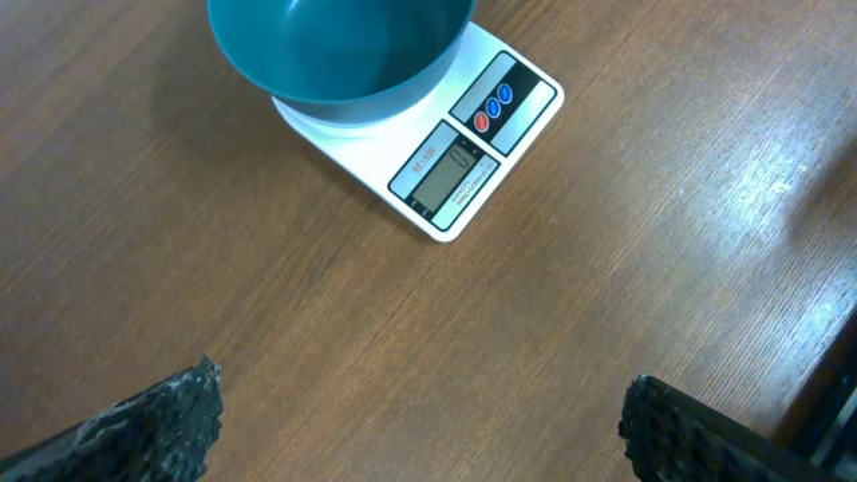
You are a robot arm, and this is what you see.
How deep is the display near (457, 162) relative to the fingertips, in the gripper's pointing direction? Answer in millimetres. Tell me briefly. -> 244 mm in the pointing direction.
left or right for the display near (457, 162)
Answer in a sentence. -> I'm going with right.
